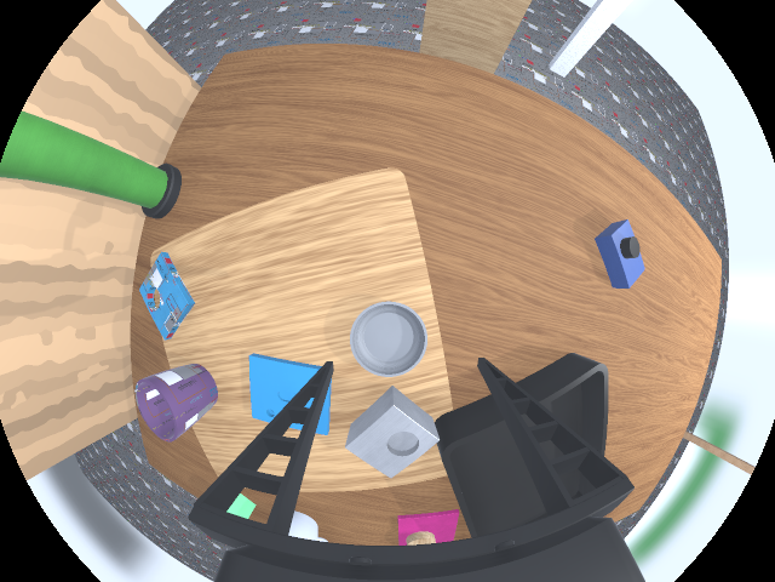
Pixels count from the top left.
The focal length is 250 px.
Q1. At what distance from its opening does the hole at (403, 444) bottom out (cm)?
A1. 1.0 cm.

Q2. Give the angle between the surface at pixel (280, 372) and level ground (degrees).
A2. 0 deg.

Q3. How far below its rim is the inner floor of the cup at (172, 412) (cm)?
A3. 9.1 cm.

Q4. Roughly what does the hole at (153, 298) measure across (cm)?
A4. 3.7 cm.

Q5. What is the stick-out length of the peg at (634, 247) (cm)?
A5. 1.9 cm.

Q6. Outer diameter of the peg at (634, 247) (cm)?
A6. 3.0 cm.

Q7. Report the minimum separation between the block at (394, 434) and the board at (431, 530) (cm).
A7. 14.5 cm.

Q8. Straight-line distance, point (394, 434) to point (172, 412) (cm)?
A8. 25.1 cm.

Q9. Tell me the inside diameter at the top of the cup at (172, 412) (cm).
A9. 7.4 cm.

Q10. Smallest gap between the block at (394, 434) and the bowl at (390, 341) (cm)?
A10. 1.9 cm.

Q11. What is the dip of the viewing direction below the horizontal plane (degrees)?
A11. 88 deg.

